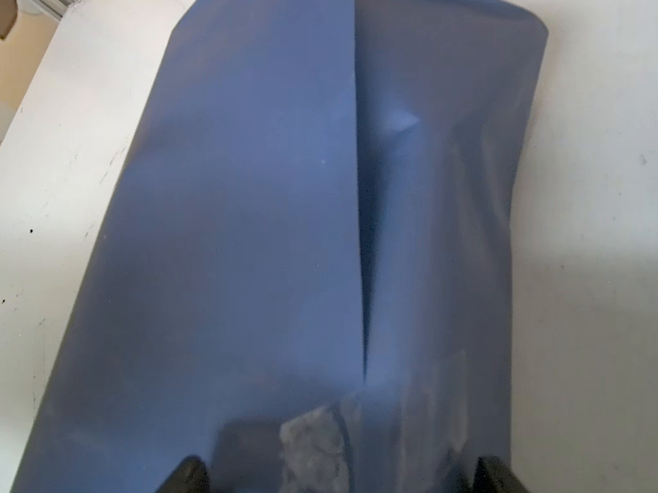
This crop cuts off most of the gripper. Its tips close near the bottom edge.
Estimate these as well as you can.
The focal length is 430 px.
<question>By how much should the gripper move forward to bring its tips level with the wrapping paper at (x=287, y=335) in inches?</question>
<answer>0.5</answer>
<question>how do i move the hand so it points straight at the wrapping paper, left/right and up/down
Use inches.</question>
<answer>0.4 left, 1.1 up</answer>
